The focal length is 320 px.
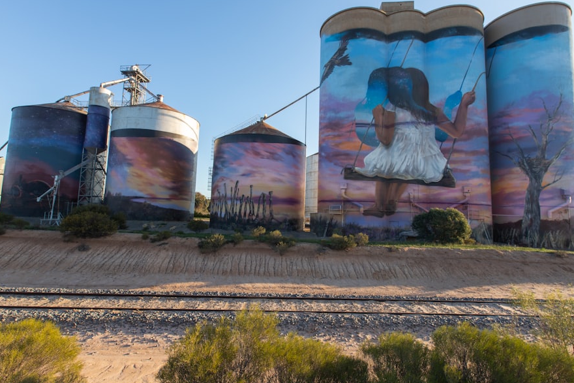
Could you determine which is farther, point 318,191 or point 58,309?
point 318,191

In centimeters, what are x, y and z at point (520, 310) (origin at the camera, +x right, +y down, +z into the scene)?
(892, 453, 1237)

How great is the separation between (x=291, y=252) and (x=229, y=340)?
1599cm

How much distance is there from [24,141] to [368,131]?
39696mm

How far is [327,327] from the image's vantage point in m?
10.1

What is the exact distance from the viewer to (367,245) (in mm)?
22026

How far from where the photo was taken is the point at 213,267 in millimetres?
19316

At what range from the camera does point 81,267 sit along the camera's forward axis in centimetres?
1883

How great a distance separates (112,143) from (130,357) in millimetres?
34084

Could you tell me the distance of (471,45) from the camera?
3300 centimetres

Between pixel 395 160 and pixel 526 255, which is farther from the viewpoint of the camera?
pixel 395 160

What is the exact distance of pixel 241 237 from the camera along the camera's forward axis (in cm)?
2149

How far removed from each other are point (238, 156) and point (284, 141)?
548 centimetres

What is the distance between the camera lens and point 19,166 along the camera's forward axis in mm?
35862

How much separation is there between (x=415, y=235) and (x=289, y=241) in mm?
12990

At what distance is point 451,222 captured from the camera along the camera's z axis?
78.5 ft

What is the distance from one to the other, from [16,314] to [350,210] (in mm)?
25488

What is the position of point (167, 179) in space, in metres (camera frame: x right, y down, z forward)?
(-14.06, -1.48, 36.86)

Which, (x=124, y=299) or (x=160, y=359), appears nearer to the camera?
(x=160, y=359)

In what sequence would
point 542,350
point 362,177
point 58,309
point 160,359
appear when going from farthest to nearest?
1. point 362,177
2. point 58,309
3. point 160,359
4. point 542,350

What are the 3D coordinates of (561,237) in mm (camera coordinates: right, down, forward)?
(25410, 4209, 29813)

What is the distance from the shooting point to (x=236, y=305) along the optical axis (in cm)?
1202

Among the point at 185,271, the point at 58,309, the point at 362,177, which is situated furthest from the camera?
the point at 362,177
